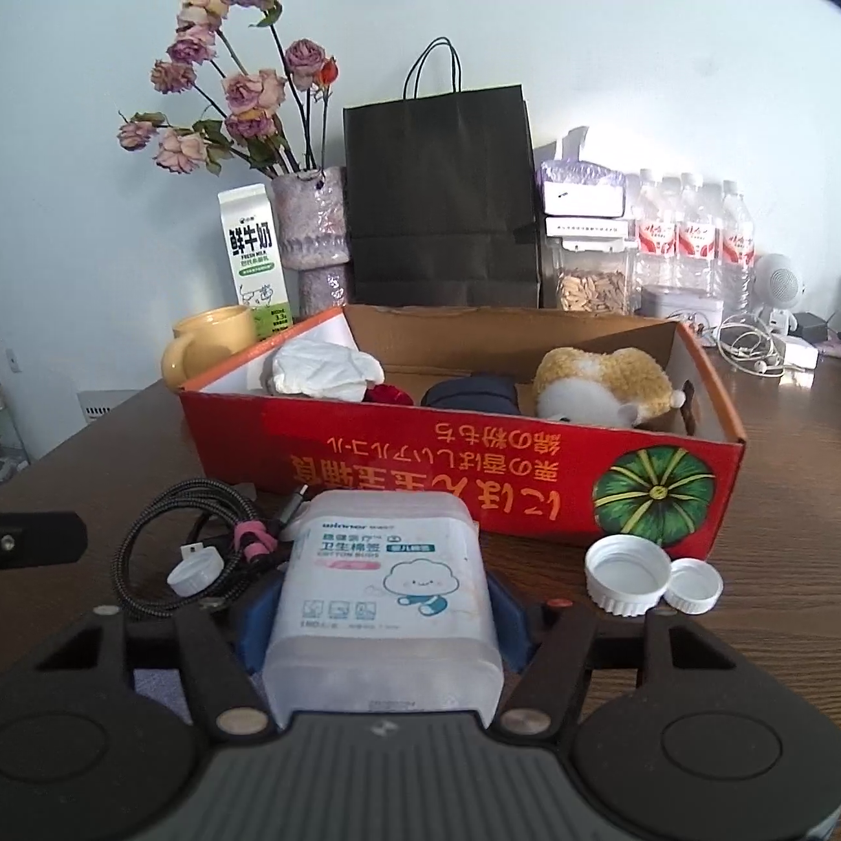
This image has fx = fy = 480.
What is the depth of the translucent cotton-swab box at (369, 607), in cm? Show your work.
True span ~ 5.1 cm
Edges: (277, 607), (491, 607)
Apparent span = 491 - 277 = 214 px
Depth = focal length * true span / apparent span = 480 * 5.1 / 214 = 11.4 cm
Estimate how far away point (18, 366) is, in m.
1.277
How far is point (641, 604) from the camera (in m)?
0.183
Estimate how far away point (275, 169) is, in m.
0.622
